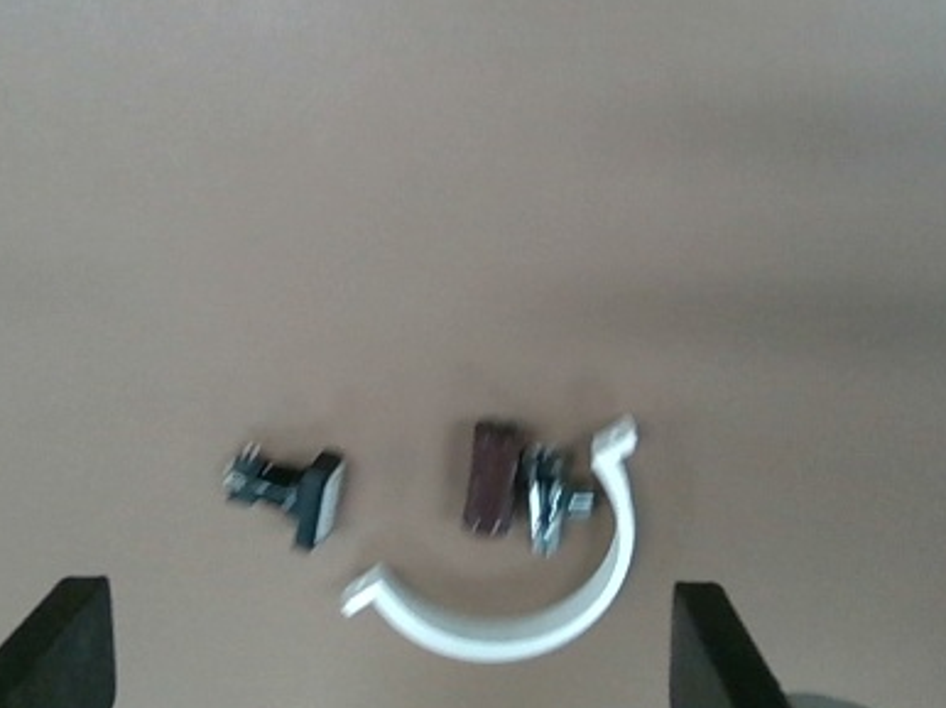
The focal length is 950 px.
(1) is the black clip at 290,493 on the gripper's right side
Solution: No
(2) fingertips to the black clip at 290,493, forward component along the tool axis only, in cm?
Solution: 36.9 cm from the fingertips.
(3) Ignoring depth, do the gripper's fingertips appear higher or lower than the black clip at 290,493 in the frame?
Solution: In the frame, the gripper's fingertips appear lower than the black clip at 290,493.
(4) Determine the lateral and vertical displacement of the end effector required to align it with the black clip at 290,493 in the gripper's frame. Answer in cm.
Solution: It's 8.2 cm left and 9.5 cm down.
